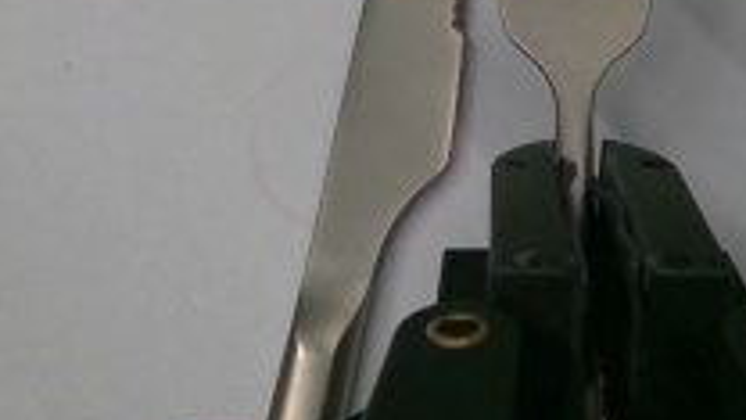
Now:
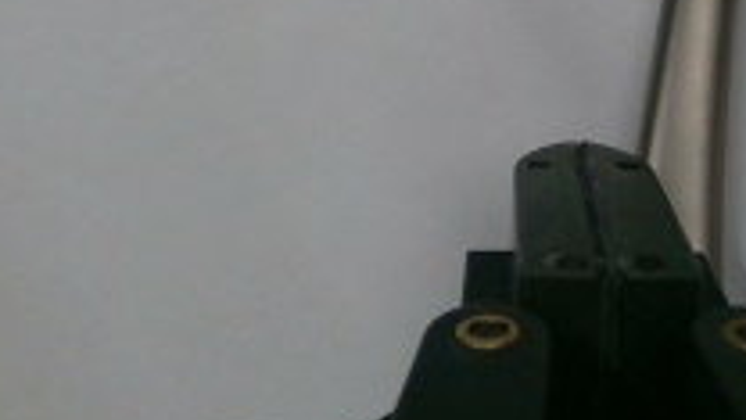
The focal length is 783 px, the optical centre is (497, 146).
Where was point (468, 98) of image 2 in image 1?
out of view
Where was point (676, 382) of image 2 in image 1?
on the gripper
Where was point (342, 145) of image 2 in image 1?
out of view
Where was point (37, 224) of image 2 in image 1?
out of view
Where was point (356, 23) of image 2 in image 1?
out of view
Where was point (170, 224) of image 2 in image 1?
out of view
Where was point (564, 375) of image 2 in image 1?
on the gripper
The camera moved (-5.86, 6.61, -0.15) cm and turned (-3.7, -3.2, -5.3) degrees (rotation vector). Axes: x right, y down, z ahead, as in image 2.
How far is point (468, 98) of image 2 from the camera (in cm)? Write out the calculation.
In image 1: out of view, so can't triangulate
Depth by eye ≈ 12.4 cm
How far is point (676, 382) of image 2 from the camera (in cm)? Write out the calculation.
In image 1: it moves with the camera, so can't triangulate
Depth by eye ≈ 7.3 cm
